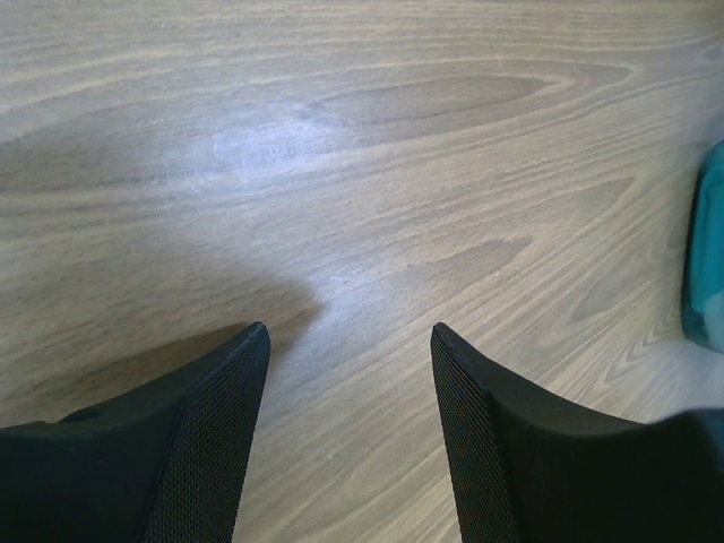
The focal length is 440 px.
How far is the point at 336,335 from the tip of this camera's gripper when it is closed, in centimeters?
2.4

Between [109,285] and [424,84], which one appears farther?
[424,84]

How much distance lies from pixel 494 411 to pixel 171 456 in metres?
0.057

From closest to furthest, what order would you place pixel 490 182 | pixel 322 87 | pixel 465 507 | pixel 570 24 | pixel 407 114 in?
pixel 465 507, pixel 322 87, pixel 407 114, pixel 490 182, pixel 570 24

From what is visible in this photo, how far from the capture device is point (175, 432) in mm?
79

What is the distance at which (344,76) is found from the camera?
163 mm

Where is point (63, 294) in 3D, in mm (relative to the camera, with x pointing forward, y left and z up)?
(117, 81, -5)

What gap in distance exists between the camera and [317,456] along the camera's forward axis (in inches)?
6.80

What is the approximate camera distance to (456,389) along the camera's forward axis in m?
0.107

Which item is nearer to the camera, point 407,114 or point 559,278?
point 407,114

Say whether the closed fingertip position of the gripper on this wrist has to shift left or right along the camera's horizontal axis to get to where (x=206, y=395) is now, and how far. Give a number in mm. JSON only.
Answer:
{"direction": "left", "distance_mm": 27}

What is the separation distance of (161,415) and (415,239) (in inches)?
5.40

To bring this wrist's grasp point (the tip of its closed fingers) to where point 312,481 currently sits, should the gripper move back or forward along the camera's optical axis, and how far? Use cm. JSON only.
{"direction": "forward", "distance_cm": 2.4}

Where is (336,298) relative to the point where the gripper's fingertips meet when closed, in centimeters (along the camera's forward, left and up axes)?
(2.2, 0.5, 1.1)

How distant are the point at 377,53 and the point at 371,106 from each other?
21mm

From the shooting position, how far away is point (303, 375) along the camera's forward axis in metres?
0.165

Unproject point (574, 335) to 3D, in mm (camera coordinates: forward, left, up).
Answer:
(287, -136, -38)

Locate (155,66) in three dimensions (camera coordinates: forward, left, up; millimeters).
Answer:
(125, 60, 60)

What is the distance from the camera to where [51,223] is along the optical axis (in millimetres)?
114

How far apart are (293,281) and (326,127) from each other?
5.7 cm

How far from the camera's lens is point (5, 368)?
4.39 inches

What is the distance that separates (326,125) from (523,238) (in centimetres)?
13.3

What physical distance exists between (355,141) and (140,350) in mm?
104

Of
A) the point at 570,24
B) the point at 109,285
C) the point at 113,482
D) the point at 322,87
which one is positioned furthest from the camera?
the point at 570,24

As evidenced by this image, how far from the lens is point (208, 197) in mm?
138

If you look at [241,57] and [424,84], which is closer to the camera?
[241,57]

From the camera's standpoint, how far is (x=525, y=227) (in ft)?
0.794
